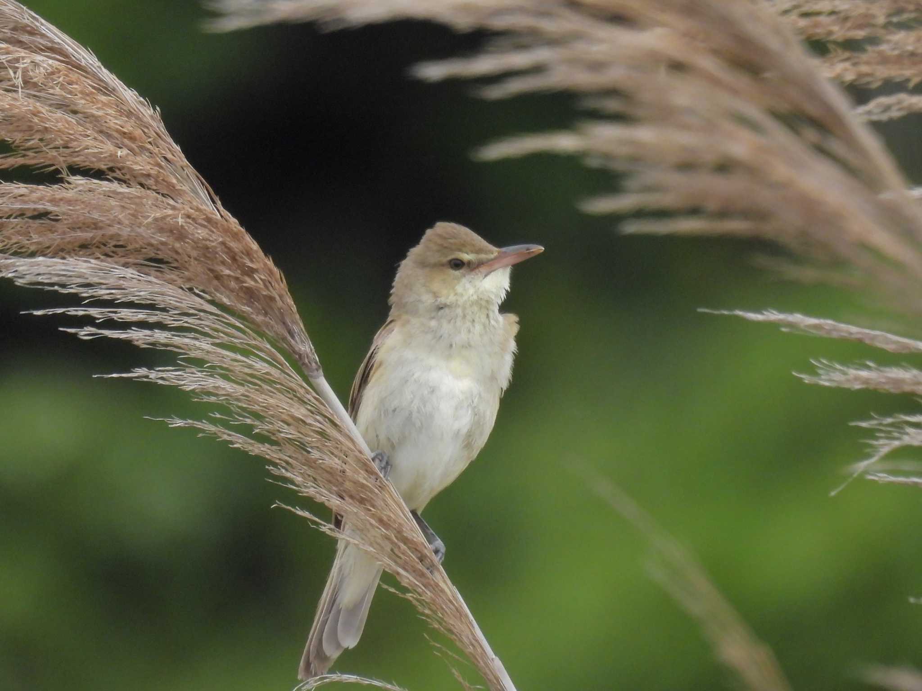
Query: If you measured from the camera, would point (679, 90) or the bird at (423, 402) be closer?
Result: For point (679, 90) versus the bird at (423, 402), closer to the camera is point (679, 90).
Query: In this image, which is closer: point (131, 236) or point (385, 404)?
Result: Looking at point (131, 236) and point (385, 404), what sits nearer the lens is point (131, 236).
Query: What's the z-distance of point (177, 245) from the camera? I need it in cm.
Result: Point (177, 245) appears at a camera distance of 43.3 cm.
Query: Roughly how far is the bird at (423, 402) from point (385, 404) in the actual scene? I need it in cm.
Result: The distance of the bird at (423, 402) from point (385, 404) is about 1.4 cm.
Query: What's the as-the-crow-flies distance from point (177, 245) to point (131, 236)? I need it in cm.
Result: The direct distance between point (177, 245) and point (131, 236) works out to 1.2 cm.
